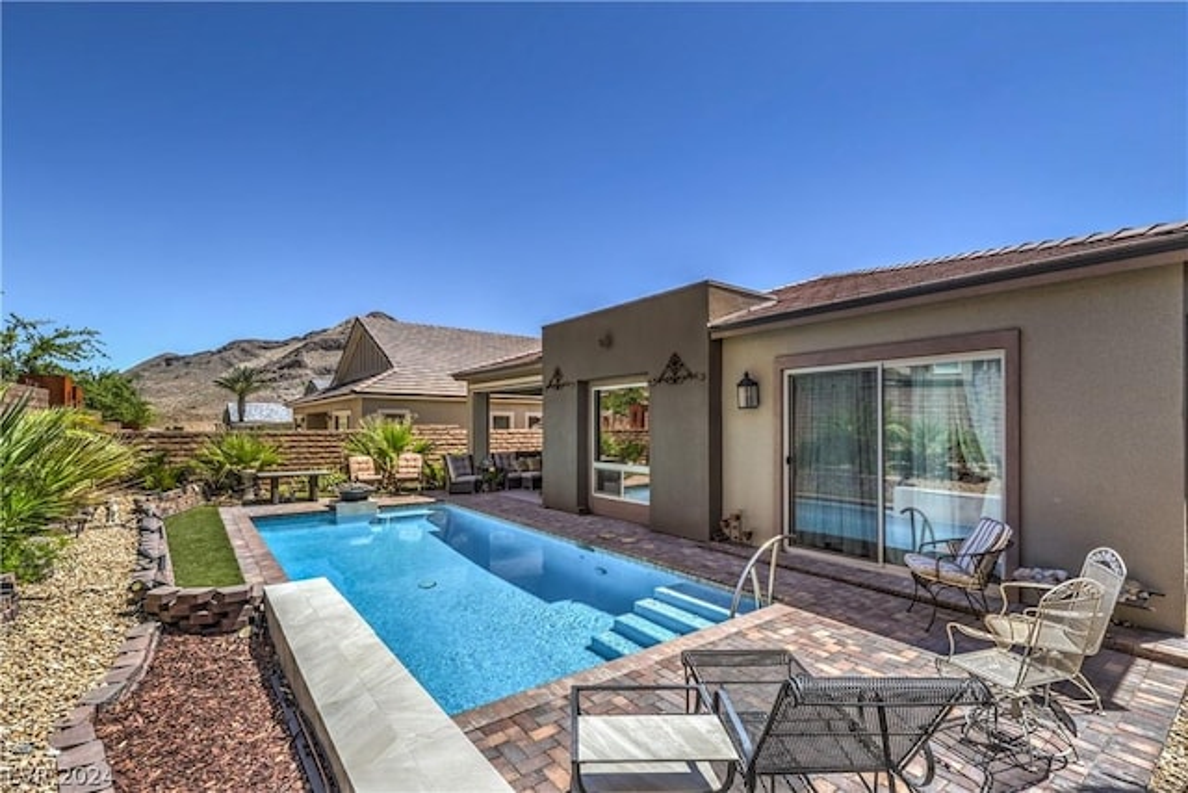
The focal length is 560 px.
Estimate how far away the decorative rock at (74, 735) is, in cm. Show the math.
Opposite edges: (51, 743), (94, 728)
True size ≈ 29.7 cm
Apparent size = √((94 - 51)² + (743 - 728)²) = 46 px
Depth = focal length × true size / apparent size = 560 × 29.7 / 46 = 361.6 cm
